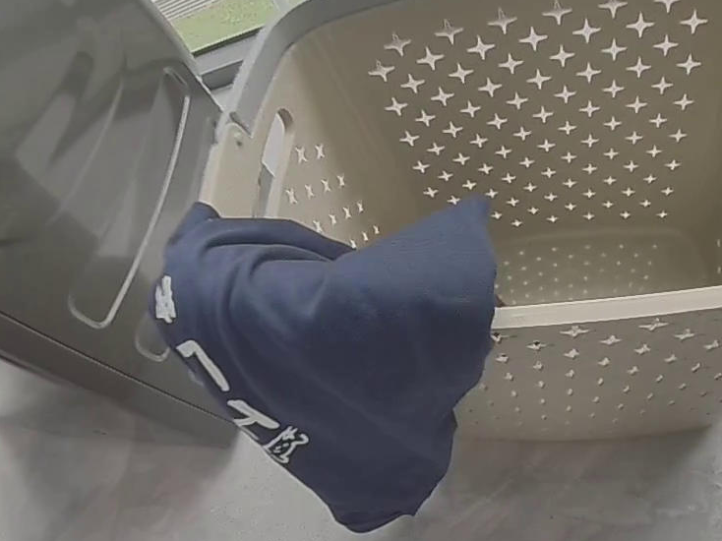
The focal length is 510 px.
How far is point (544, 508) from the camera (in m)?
0.448
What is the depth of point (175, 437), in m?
0.540
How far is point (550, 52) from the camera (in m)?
0.348
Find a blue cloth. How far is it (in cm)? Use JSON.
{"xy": [339, 354], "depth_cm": 21.2}
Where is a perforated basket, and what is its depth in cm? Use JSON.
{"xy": [706, 150], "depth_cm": 38.1}
